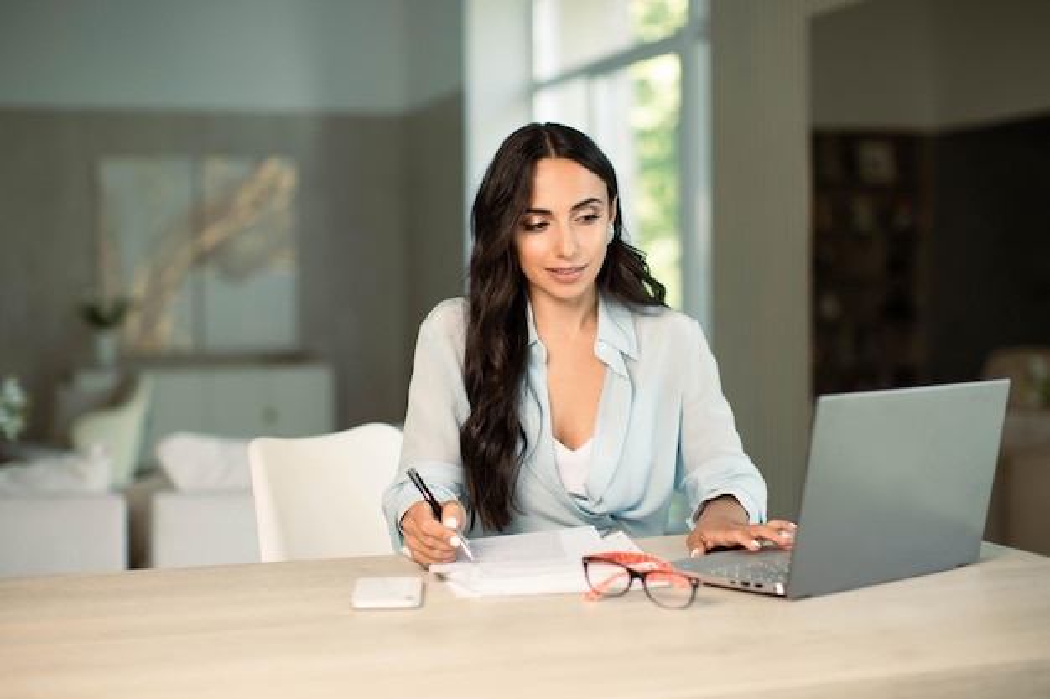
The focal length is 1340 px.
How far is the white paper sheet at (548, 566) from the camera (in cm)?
176.0
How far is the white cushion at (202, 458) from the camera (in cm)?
423.0
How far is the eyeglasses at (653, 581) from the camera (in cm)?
165.6
